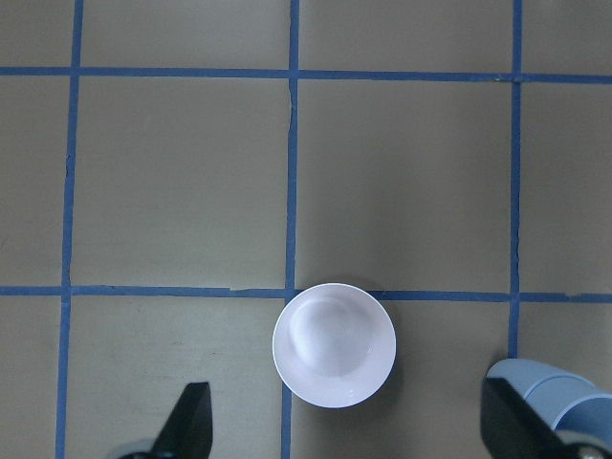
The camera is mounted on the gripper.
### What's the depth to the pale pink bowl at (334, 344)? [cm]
47.1

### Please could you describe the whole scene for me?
The view looks down on a grey-brown tiled surface with blue lines between the tiles. A round, pale pinkish-white dish sits in the lower middle, and a blue, cup-like object lies at the lower right. Dark gripper fingers show at the bottom edge.

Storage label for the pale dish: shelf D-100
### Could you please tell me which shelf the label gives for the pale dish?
Shelf D-100

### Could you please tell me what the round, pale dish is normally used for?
Holding or serving food

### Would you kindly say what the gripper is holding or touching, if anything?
It doesn't appear to be holding anything; its right finger overlaps a blue object in view.

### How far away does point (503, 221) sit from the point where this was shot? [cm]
47.6

